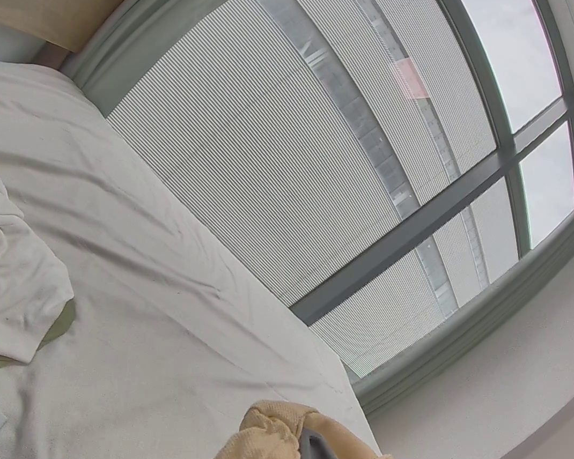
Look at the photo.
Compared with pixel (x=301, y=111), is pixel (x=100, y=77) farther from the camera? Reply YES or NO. NO
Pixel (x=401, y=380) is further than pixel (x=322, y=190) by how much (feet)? 0.9
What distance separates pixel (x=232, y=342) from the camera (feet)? 2.0
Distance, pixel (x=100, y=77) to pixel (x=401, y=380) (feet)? 7.6
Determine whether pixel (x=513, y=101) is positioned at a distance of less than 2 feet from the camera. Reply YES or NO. NO
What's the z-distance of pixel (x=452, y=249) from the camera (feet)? 5.0
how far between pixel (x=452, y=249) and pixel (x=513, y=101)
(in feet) 3.4
